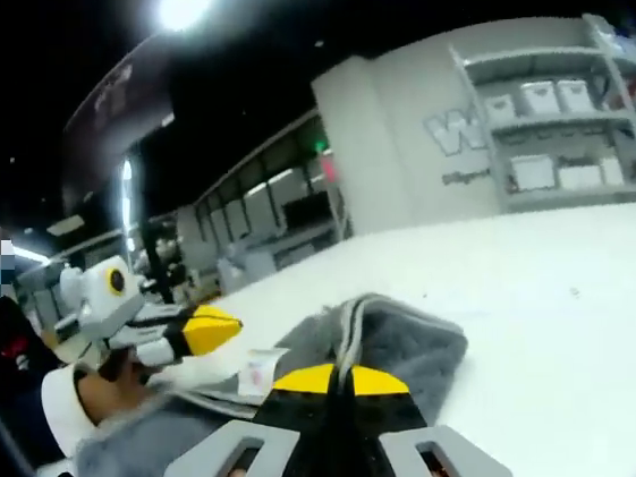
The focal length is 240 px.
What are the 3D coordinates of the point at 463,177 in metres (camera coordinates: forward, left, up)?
(2.010, -1.415, 0.631)

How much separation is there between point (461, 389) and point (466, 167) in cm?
241.1

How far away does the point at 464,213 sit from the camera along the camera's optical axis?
2.099 m

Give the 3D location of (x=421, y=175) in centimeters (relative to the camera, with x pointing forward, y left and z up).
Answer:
(225.3, -104.6, 66.8)

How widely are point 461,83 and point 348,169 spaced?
166.8 centimetres

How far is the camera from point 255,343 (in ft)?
1.052

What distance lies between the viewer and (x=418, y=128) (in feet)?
7.054

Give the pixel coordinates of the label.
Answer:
(256, 372)

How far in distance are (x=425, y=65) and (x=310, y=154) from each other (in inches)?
90.61

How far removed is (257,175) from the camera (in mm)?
4516

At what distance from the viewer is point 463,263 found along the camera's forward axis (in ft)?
1.270

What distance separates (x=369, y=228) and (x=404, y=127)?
1.223m

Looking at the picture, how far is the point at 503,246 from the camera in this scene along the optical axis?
38.9 centimetres

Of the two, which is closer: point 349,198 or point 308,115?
point 349,198

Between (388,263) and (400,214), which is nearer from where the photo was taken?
(388,263)

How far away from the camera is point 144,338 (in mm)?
162

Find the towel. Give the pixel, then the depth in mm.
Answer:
(410, 337), 165 mm

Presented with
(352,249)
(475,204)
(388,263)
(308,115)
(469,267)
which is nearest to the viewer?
(469,267)

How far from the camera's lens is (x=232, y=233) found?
5126 mm
